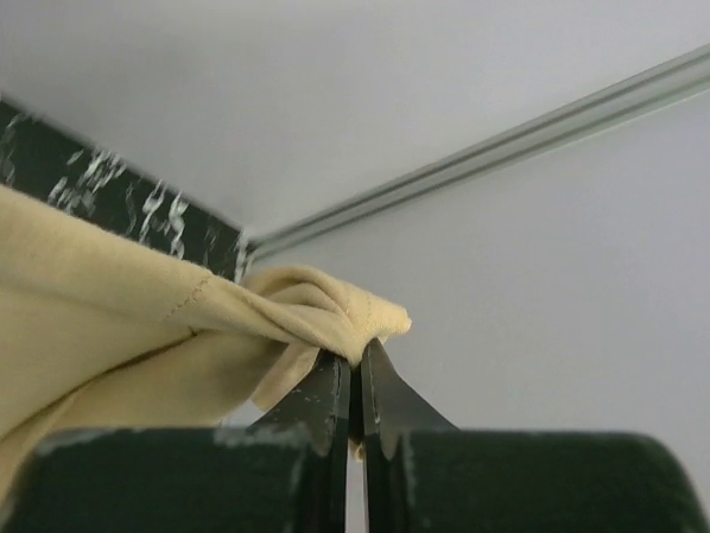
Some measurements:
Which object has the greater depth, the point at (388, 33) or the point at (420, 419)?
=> The point at (388, 33).
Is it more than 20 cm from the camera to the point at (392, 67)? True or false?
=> True.
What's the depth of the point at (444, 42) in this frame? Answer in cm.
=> ~46.8 cm.
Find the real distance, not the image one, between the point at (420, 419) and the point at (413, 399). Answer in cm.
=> ~0.9 cm.
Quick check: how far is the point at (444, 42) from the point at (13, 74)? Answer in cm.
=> ~47.8 cm.
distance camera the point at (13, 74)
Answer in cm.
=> ~52.3 cm.
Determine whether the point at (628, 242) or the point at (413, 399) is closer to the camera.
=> The point at (413, 399).
